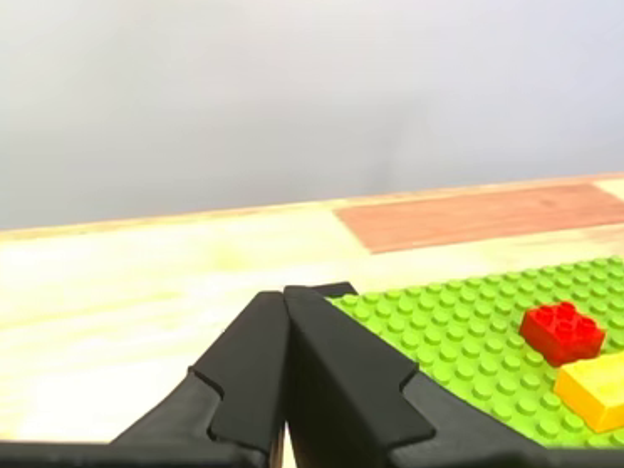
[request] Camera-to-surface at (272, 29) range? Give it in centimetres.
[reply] about 101.0 centimetres
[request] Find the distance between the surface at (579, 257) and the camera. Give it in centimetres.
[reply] about 53.9 centimetres
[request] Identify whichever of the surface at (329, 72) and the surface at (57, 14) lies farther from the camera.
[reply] the surface at (329, 72)
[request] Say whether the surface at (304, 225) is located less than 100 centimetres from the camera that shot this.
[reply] yes
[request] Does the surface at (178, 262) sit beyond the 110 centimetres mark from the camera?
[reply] no
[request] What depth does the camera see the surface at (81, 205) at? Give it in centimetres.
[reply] about 100.2 centimetres
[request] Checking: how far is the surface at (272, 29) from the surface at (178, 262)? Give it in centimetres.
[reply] about 64.6 centimetres
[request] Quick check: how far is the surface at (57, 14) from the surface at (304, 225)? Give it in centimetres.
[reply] about 55.7 centimetres
